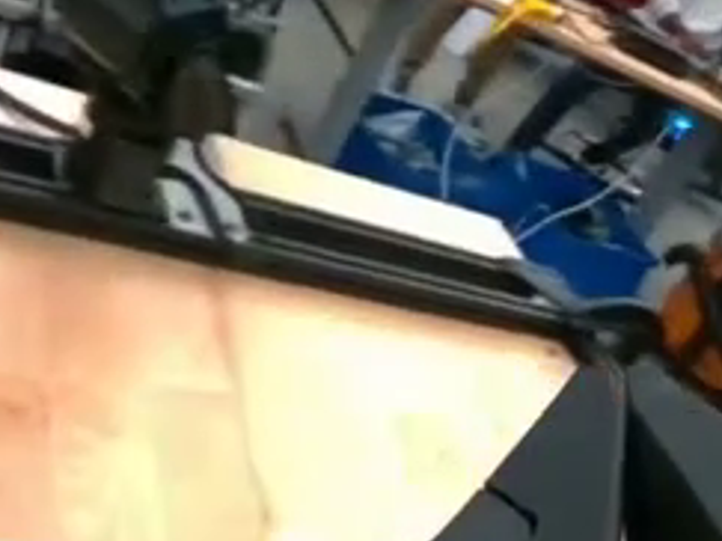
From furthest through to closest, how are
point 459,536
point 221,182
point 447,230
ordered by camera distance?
point 447,230 → point 221,182 → point 459,536

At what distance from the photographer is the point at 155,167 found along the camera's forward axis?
590mm

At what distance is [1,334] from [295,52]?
9.299 feet

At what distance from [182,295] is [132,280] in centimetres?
2.9

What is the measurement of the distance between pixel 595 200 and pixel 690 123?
418mm

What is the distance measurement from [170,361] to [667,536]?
18.37 inches

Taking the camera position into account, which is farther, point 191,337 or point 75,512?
point 191,337

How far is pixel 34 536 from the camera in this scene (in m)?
0.408

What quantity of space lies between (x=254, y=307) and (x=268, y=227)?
0.074m

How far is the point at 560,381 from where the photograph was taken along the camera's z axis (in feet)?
2.303

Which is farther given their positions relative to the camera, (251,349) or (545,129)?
(545,129)

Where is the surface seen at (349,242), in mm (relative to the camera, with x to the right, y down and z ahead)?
(-6, -20, 693)

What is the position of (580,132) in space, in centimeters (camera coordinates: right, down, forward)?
(78.9, -49.4, 335.5)

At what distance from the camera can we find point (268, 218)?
0.663 metres

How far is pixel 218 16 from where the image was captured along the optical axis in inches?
21.18

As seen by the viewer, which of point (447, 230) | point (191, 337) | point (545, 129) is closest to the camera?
point (191, 337)

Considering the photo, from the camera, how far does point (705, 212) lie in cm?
368.0

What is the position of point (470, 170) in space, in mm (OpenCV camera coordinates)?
(343, -305, 2929)

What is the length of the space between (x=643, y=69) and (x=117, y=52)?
2172 mm

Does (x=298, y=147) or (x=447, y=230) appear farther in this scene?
(x=298, y=147)

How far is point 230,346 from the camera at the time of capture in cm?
56.3

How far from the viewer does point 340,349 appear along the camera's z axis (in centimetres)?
60.8

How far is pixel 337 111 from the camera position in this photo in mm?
2691
